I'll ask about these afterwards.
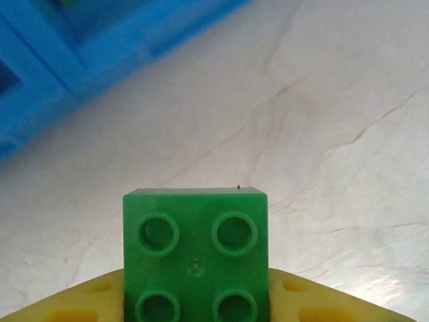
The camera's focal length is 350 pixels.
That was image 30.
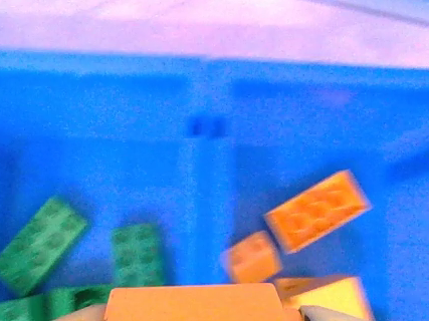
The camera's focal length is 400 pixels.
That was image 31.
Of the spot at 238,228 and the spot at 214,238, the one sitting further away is the spot at 238,228.
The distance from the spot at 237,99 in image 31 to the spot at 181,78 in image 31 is 37 millimetres.
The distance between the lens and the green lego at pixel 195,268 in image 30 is 77 millimetres.
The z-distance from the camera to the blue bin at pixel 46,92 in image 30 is 157 millimetres.
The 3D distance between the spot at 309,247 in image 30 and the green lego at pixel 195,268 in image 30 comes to 157 millimetres.
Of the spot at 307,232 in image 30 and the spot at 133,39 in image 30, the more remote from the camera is the spot at 307,232 in image 30.
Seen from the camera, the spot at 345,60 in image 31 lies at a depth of 329 millimetres.
